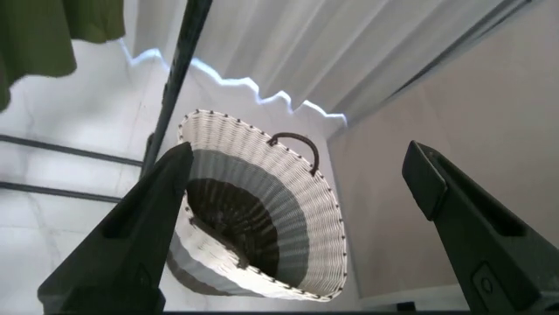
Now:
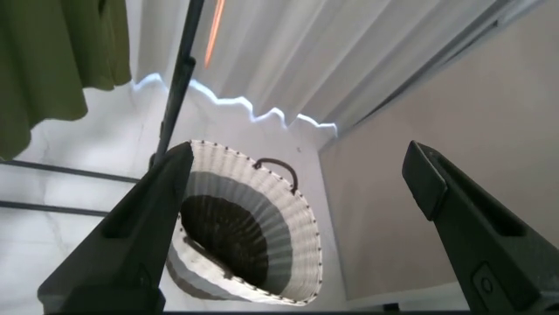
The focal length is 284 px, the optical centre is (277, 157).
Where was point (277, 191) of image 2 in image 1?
[293, 172]
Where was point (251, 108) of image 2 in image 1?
[256, 89]
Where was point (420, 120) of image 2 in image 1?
[443, 103]
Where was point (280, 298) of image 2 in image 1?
[302, 293]
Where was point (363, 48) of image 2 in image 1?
[382, 26]
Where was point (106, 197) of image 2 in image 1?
[98, 178]
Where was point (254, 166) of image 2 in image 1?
[269, 143]
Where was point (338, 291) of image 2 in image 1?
[351, 289]
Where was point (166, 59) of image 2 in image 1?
[166, 35]
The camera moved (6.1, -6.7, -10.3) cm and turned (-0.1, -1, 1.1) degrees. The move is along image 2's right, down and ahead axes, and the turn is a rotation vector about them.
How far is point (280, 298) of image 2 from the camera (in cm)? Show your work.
Match in image 1: (302, 293)
Lens distortion: small
Corrected for the turn = (302, 293) rotated by (0.1, 1, -1.1) degrees = (310, 292)
Parallax in x = 310 - 280 = 30 px
Pixels from centre = 310 - 277 = 33 px
Depth = (focal length * move right - pixels from centre * move ahead) / parallax = (284 * 6.1 - 33 * (-10.3)) / 30 = (1732.4 - (-339.9)) / 30 = 2072.3 / 30 = 69.1 cm
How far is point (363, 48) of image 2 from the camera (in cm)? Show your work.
Match in image 1: (382, 26)
Lens distortion: small
Corrected for the turn = (382, 26) rotated by (0.1, 1, -1.1) degrees = (385, 22)
Parallax in y = 22 - 48 = -26 px
Pixels from centre = 22 - 157 = -135 px
Depth = (focal length * move down - pixels from centre * move ahead) / parallax = (284 * (-6.7) - (-135) * (-10.3)) / (-26) = (-1902.8 - 1390.5) / (-26) = -3293.3 / (-26) = 126.7 cm
